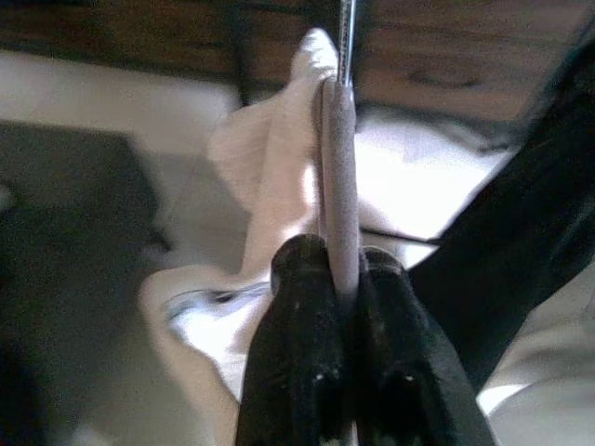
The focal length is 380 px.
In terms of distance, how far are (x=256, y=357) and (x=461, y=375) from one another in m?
0.034

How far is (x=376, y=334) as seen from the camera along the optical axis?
0.061 meters

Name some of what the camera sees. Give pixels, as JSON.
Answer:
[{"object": "hanger", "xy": [337, 167]}]

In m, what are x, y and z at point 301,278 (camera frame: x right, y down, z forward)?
(0.000, 0.010, 0.068)

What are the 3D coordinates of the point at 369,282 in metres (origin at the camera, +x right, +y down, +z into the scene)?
(0.013, 0.011, 0.069)

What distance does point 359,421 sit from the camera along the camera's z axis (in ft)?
0.215

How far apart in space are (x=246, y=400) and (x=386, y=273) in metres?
0.033

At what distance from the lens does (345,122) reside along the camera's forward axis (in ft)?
0.256

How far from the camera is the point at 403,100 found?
87.9cm

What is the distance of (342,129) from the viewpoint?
7.7 cm

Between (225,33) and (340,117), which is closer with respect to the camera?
(340,117)

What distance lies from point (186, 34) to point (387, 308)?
97.0cm

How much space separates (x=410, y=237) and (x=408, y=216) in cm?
6.1

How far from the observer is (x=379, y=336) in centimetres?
6.1

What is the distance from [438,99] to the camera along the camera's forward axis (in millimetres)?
861

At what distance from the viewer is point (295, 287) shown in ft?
0.218

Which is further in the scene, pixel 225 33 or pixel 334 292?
pixel 225 33
